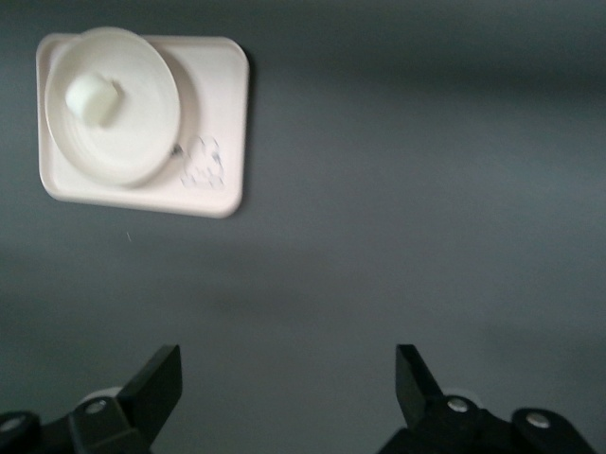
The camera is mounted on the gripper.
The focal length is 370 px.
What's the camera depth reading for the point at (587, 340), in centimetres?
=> 43.6 centimeters
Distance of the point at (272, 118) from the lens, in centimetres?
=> 46.5 centimeters
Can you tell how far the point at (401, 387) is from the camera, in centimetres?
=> 13.9 centimeters
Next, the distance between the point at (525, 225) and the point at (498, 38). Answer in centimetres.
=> 21.6 centimeters
